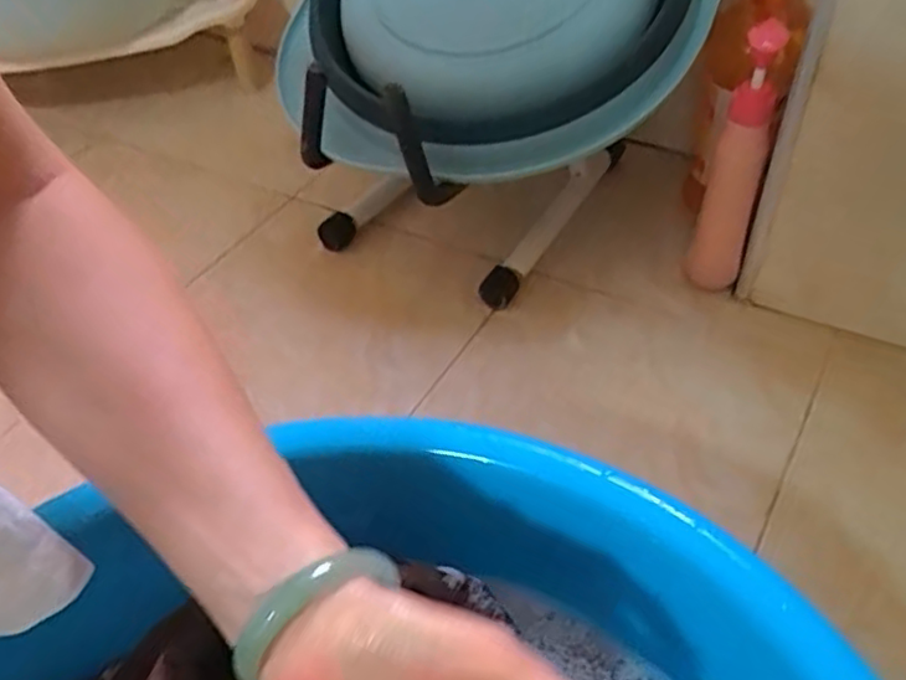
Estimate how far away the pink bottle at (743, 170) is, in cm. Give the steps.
Endpoints: (775, 18), (706, 290)
Actual size ≈ 25.4 cm
Size in the image = √((775 − 706)² + (290 − 18)²) = 281 px
Focal length ≈ 760 px
Depth = focal length × actual size ÷ size in the image = 760 × 25.4 ÷ 281 = 68.7 cm
